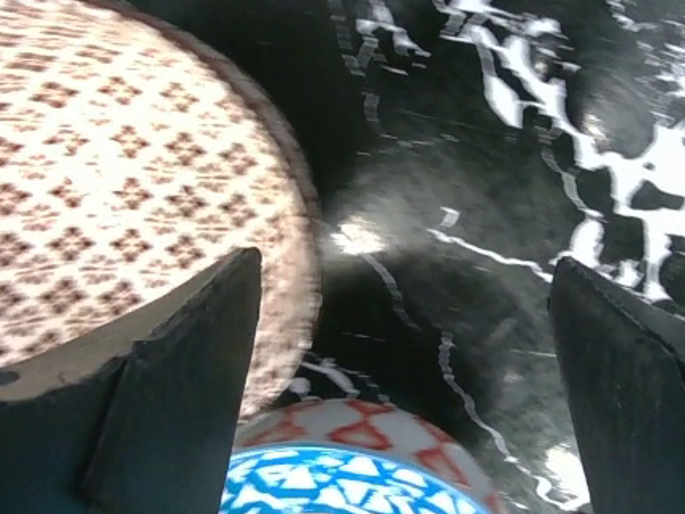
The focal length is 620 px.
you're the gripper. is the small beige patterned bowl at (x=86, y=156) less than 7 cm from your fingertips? no
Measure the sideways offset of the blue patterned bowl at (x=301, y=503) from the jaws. 4 cm to the left
